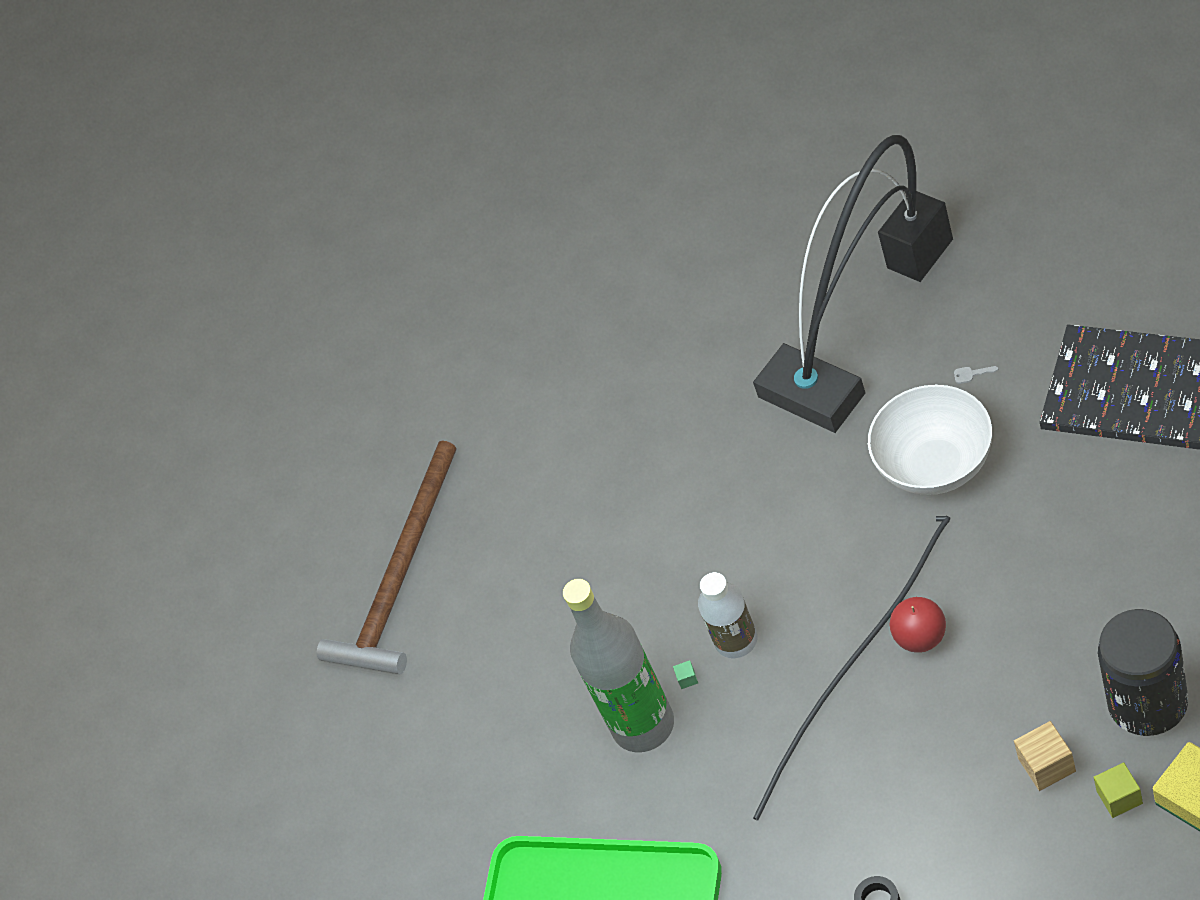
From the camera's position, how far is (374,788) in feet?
9.916

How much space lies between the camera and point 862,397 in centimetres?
316.1

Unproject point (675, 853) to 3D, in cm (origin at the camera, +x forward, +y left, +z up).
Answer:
(287.2, -8.5, -45.3)

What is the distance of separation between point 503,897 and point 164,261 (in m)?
1.158

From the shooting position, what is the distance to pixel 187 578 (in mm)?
3269

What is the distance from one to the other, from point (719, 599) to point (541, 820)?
1.076 feet

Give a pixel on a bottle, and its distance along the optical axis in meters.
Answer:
[617,673], 2.816 meters

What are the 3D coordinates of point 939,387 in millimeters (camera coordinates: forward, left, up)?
(3075, -408, 75)

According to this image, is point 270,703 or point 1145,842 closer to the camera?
point 1145,842

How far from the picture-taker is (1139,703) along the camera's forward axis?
2746 mm

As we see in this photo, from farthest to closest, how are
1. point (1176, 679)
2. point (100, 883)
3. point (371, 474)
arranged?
point (371, 474) → point (100, 883) → point (1176, 679)

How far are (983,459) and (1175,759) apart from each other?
0.446 m

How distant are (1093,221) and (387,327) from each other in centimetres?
93.6

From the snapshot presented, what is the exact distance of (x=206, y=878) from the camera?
118.54 inches

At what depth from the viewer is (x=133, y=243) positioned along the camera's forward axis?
3632mm

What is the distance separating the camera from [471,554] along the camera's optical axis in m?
3.178

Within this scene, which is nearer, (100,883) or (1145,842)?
(1145,842)

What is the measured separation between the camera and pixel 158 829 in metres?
3.066
